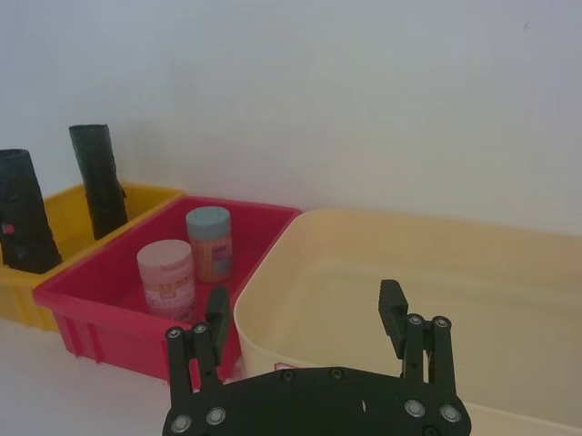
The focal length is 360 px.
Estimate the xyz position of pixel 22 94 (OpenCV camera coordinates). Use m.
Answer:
(-0.419, -0.193, 0.548)

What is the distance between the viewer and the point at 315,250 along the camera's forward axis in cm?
44.1

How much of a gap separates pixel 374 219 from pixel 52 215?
1.412 feet

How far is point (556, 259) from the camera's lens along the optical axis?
0.373 metres

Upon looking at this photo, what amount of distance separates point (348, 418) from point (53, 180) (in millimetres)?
666

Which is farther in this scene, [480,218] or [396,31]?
[480,218]

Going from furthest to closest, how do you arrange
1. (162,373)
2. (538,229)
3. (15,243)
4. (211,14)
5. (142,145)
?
(142,145) → (211,14) → (538,229) → (15,243) → (162,373)

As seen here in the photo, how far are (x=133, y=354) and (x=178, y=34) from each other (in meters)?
0.364

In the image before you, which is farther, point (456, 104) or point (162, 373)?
point (456, 104)

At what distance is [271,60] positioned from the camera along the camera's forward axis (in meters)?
0.406

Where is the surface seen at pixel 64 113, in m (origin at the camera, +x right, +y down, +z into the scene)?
(-0.345, -0.158, 0.535)

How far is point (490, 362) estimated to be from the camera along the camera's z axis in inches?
12.18

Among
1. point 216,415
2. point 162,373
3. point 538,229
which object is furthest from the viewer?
point 538,229

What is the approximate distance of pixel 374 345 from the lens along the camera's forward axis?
33.4 centimetres

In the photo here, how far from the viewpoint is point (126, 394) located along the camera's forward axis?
28.7 centimetres

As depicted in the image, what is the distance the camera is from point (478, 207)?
389 mm

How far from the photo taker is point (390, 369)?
1.019 ft

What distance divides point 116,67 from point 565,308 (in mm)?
602

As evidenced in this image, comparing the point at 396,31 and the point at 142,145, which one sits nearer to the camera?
the point at 396,31

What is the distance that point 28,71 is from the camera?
527 mm

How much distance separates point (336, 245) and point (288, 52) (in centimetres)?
23.2

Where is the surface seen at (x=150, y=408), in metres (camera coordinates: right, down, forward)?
(-0.111, 0.149, 0.277)

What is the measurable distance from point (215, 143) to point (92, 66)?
20.6 cm
